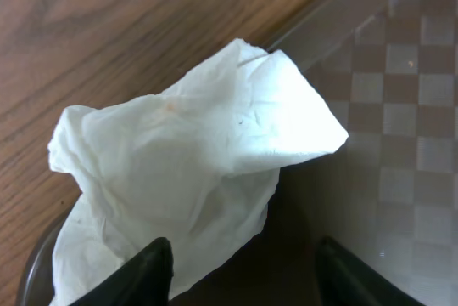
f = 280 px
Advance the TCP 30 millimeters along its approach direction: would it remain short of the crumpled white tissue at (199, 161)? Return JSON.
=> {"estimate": false}
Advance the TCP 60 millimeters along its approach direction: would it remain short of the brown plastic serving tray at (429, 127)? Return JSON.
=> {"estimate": false}
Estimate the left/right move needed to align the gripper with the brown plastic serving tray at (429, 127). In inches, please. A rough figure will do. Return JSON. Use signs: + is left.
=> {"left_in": -3}
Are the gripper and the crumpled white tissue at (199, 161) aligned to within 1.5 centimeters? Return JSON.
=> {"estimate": false}
